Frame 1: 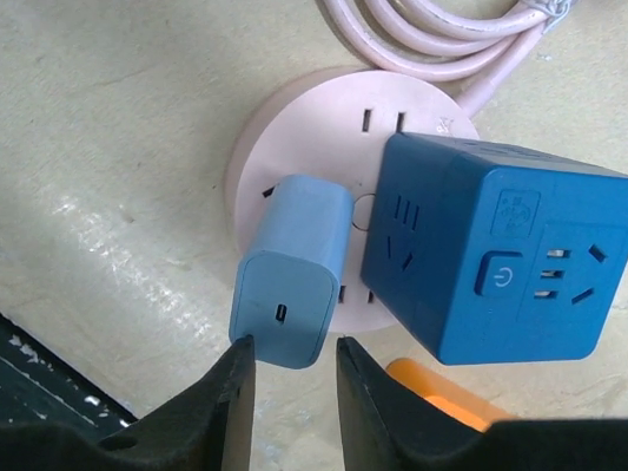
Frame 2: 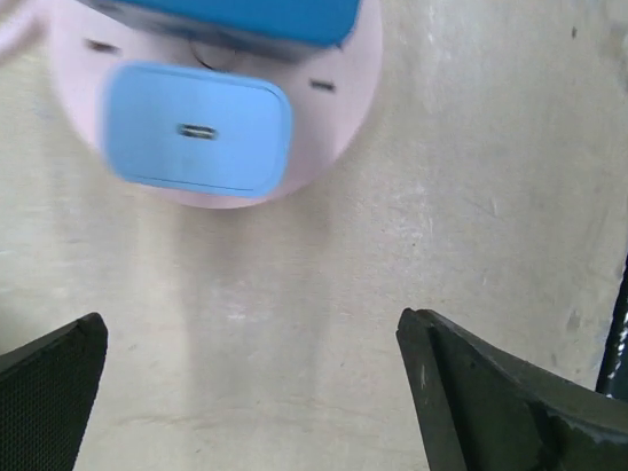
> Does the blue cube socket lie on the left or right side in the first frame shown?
right
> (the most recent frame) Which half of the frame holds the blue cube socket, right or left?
left
